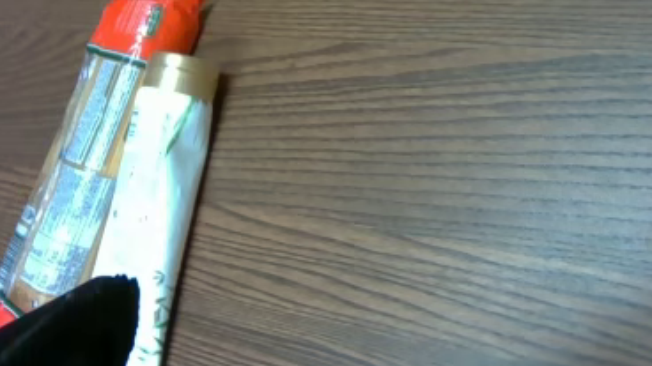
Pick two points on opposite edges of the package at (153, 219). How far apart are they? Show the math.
Physical size ≈ 5.3 cm
Endpoints: (111, 211), (189, 227)
Apparent size = √((189 - 111)² + (227 - 211)²) = 80 px
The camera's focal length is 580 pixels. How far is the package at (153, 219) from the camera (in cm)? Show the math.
Depth = focal length · physical size / apparent size = 580 · 5.3 / 80 = 38.4 cm
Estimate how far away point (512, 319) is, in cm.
31.0
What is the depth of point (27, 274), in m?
0.384
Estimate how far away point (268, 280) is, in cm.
36.4
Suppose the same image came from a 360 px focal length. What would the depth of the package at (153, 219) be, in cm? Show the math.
Depth = focal length · physical size / apparent size = 360 · 5.3 / 80 = 23.9 cm
